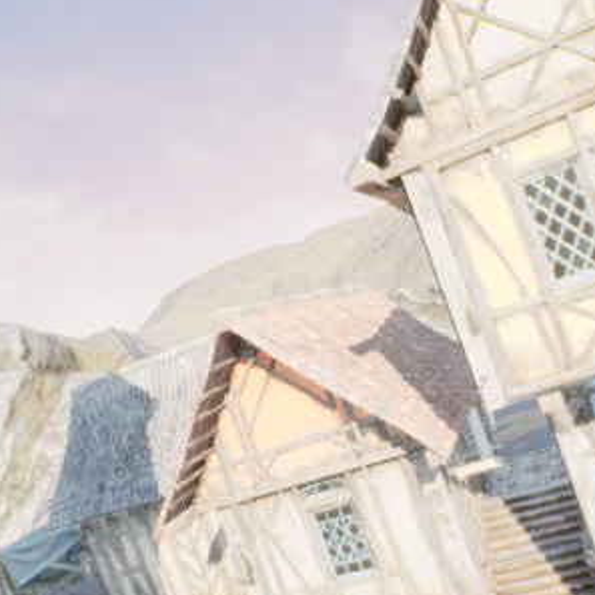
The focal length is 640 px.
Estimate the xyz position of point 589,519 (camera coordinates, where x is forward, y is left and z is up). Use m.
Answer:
(8.26, -4.00, -3.04)

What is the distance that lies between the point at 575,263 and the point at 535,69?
7.20 feet

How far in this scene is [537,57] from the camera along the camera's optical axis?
720cm

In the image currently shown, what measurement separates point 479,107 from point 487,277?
1945 millimetres

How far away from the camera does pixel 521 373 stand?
7.46 m

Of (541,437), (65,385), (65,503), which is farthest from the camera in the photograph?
(65,385)

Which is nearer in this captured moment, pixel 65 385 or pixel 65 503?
pixel 65 503

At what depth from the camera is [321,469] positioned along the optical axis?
10.2 m

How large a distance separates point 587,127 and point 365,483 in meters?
6.23

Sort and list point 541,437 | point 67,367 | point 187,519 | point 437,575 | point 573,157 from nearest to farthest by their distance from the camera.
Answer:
point 573,157
point 437,575
point 187,519
point 541,437
point 67,367

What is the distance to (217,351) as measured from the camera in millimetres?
9832

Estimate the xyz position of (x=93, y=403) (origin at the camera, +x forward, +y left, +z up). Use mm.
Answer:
(16840, 5250, -2833)

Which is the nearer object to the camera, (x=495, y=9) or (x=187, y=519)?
(x=495, y=9)

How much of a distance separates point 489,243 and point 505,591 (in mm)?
6405

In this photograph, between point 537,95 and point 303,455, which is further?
point 303,455

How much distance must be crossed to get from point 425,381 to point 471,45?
6204mm

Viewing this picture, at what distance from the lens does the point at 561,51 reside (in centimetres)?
711

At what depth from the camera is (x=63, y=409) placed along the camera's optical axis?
122ft

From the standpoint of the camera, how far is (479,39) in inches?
292

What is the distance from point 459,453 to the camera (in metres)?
11.4

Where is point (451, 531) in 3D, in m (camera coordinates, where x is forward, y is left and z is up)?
(9.80, -2.48, -3.76)

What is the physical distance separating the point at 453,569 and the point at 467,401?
3.06 m

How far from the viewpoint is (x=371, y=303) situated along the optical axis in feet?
53.1
